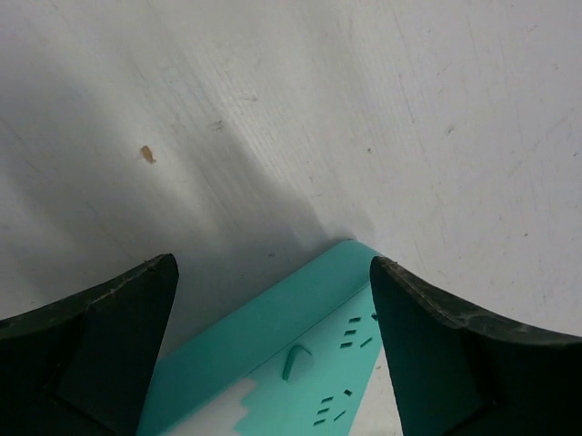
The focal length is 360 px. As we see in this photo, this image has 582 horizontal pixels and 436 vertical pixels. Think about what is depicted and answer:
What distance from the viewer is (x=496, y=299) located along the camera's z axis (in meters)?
0.255

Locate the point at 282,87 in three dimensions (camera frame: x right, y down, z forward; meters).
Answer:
(-0.001, -0.056, 0.148)

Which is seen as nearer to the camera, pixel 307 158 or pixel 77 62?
pixel 77 62

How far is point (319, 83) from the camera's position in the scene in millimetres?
154

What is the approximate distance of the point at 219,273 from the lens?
0.535 feet

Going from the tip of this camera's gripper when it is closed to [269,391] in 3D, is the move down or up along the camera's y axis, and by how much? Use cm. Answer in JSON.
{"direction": "down", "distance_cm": 5.0}

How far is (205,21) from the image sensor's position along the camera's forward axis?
0.130 metres

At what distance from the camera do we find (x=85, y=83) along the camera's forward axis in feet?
0.398

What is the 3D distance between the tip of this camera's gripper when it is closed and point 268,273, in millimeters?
25

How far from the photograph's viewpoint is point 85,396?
0.277 feet

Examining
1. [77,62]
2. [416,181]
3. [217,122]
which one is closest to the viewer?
[77,62]

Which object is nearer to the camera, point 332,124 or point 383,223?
point 332,124

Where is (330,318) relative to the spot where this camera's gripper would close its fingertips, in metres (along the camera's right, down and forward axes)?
(0.024, 0.023, -0.003)

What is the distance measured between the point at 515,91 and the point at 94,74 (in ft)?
0.699

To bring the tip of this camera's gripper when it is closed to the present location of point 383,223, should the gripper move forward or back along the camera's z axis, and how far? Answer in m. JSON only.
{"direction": "forward", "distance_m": 0.043}

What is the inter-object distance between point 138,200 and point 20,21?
0.066 m

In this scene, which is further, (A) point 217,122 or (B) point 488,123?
(B) point 488,123

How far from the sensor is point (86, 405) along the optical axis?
0.278 ft

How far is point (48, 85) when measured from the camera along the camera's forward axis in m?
0.118

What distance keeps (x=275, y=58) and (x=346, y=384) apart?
149 millimetres

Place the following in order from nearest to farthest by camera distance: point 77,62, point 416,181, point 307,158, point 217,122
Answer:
point 77,62 < point 217,122 < point 307,158 < point 416,181

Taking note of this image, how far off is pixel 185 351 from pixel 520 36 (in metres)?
0.230

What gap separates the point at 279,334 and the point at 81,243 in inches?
3.32

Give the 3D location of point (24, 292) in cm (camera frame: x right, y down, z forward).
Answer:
(-9.9, 2.7, 13.4)

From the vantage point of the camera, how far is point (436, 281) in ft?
0.732

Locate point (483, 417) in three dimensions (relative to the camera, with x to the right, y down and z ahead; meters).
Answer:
(0.038, 0.037, 0.067)

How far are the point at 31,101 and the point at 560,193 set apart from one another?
0.307 meters
